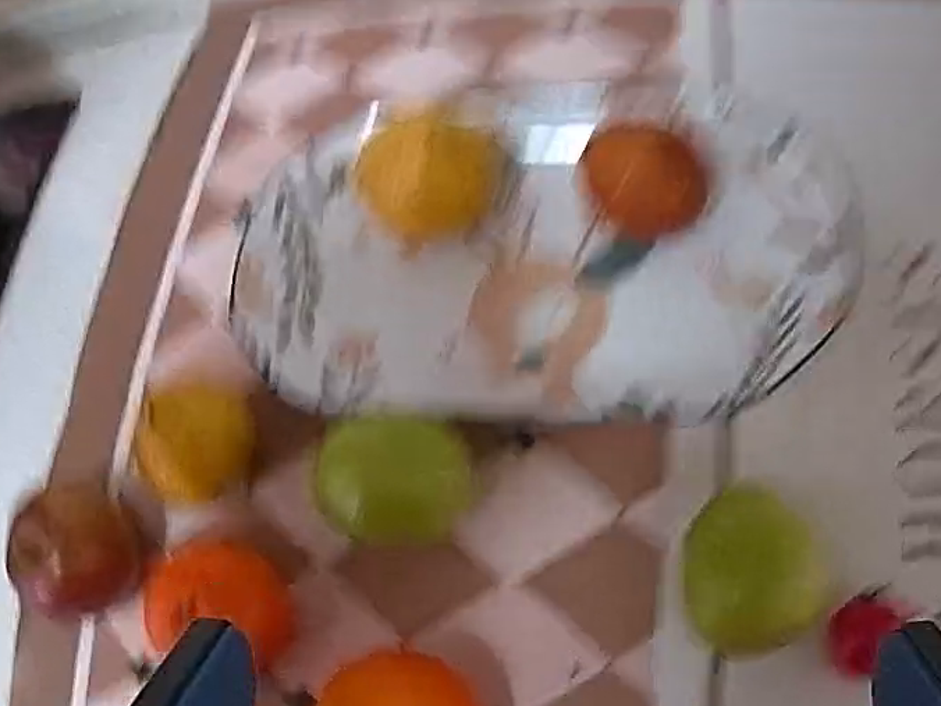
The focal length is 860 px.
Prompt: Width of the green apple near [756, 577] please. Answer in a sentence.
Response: From the image, the width of the green apple near [756, 577] is estimated at 0.049 metres.

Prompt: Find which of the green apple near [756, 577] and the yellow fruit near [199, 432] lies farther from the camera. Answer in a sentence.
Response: Checking the green apple near [756, 577] against the yellow fruit near [199, 432], the farther from the camera turns out to be the yellow fruit.

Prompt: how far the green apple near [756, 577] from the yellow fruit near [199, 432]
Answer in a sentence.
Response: The distance from the green apple near [756, 577] to the yellow fruit near [199, 432] is 0.226 metres.

